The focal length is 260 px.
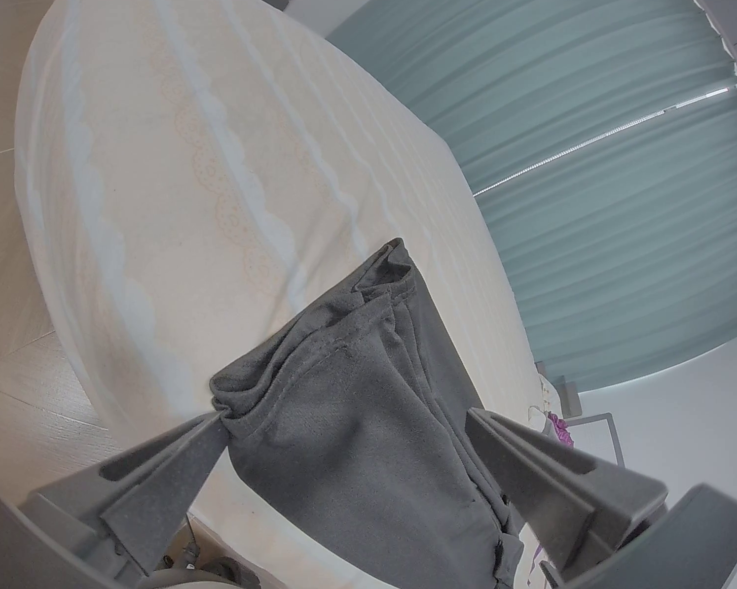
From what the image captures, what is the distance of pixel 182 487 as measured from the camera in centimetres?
5.2

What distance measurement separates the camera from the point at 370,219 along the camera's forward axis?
0.707 ft

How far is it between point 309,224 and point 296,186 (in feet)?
0.091

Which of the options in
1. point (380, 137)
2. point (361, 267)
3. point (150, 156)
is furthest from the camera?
point (380, 137)

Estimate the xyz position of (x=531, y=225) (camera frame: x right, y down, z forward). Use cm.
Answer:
(102.3, -43.0, 143.0)

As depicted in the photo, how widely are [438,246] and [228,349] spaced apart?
0.322 meters

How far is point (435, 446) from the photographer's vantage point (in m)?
0.158

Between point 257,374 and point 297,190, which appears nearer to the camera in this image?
point 257,374

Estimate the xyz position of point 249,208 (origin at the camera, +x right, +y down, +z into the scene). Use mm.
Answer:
(-60, -44, 118)

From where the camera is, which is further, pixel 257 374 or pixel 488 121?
pixel 488 121

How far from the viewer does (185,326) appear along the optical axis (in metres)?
0.084

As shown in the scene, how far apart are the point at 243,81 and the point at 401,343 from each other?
0.706 ft

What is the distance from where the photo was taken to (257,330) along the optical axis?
0.347 feet

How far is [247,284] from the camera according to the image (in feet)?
0.354

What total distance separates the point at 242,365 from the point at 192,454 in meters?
0.040

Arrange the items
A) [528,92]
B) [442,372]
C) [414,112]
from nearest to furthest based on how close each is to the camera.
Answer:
[442,372] < [528,92] < [414,112]

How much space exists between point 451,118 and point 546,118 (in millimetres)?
591

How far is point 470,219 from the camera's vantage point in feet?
2.560

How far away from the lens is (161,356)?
0.074 metres

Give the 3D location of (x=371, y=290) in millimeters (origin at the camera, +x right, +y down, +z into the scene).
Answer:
(2, -3, 155)

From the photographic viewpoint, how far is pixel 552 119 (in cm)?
113.8

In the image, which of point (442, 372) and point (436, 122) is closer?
point (442, 372)

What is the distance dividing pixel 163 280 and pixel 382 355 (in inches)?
4.43
